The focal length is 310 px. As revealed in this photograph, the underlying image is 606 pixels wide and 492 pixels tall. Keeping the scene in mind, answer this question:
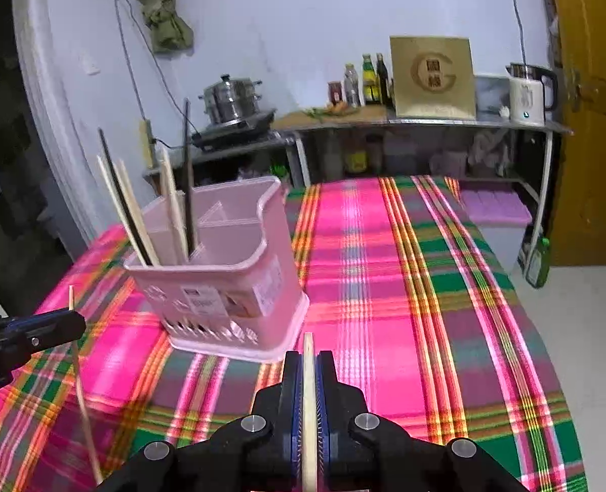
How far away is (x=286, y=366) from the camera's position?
0.103 meters

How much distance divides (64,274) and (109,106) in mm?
1764

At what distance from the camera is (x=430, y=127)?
131.7 centimetres

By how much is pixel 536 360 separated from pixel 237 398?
0.273m

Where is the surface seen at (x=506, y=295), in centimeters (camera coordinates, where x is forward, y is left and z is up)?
(27.8, -21.7, -4.6)

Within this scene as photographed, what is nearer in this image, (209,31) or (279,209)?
(279,209)

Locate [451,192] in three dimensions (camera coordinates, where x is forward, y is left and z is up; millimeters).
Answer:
(531, -276, 107)

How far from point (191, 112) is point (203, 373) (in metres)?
1.678

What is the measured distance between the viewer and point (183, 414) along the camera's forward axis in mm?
236

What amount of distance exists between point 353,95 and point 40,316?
4.937 ft

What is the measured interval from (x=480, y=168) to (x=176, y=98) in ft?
5.247

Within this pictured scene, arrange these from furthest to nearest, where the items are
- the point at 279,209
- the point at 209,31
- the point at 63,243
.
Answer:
the point at 63,243
the point at 209,31
the point at 279,209

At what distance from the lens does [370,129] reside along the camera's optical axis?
1371 millimetres

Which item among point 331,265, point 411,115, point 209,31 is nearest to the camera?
point 331,265

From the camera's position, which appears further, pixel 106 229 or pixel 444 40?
pixel 106 229

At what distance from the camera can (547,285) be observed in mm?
1120

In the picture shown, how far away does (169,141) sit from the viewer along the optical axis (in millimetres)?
1453

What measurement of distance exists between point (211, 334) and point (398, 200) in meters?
0.373

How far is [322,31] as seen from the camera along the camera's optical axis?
49.24 inches

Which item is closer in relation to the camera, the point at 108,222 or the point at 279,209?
the point at 279,209

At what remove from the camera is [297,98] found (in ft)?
4.819

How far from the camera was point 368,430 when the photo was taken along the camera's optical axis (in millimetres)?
70

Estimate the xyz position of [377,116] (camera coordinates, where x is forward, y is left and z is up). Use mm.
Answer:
(1078, -276, 493)
